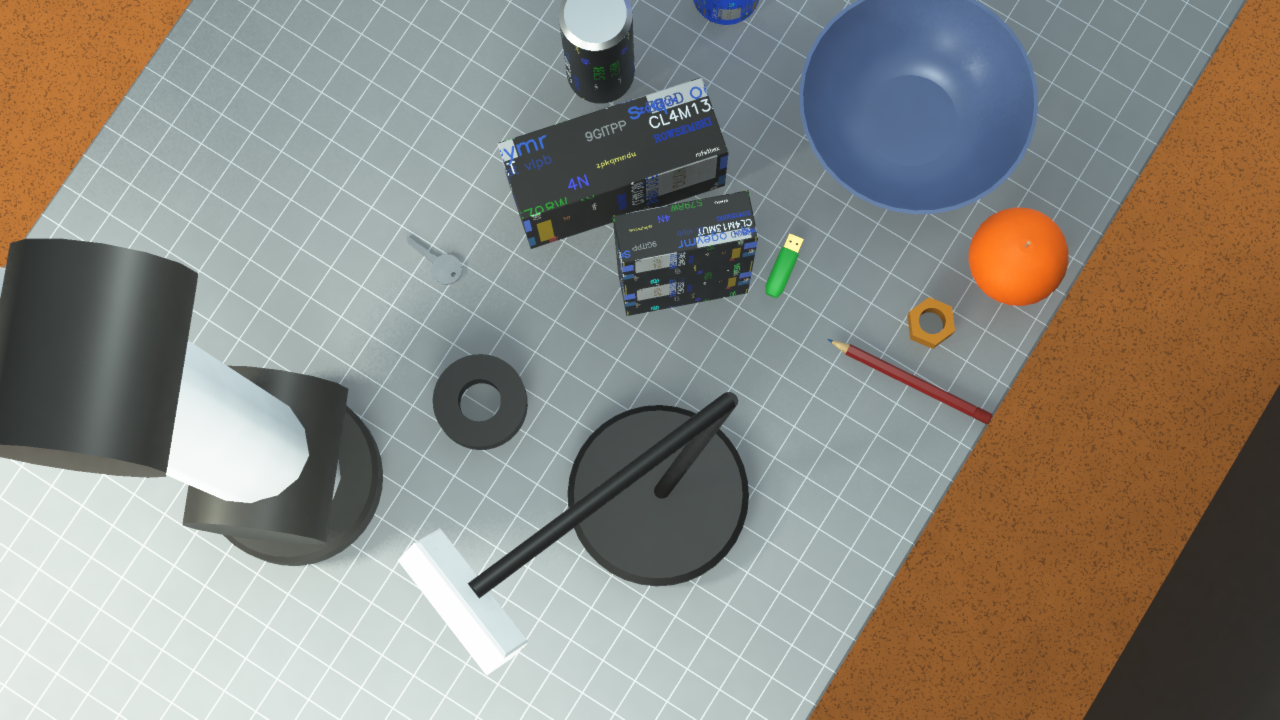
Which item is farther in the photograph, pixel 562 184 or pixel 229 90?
pixel 229 90

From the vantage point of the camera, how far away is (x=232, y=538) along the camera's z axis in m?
1.525

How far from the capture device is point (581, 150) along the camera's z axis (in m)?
1.514

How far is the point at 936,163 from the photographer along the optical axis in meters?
1.601

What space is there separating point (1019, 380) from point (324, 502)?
4.162 feet

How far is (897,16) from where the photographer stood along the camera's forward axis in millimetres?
1594

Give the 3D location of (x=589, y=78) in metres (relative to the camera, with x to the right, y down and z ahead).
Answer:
(-0.038, -0.210, 1.555)

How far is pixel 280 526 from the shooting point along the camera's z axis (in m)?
1.394

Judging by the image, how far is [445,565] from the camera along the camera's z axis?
1281 mm

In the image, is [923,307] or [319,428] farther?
[923,307]

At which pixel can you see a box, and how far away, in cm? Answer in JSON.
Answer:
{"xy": [685, 252], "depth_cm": 141.7}

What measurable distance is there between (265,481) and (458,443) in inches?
9.31

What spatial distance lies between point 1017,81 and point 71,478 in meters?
0.773

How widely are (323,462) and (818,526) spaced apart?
37.8 centimetres

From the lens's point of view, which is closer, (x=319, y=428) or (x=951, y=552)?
(x=319, y=428)

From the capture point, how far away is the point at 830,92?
1.596 meters

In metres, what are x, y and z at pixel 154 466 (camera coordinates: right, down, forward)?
(-0.252, 0.055, 1.080)

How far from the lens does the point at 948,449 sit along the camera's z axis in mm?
1566
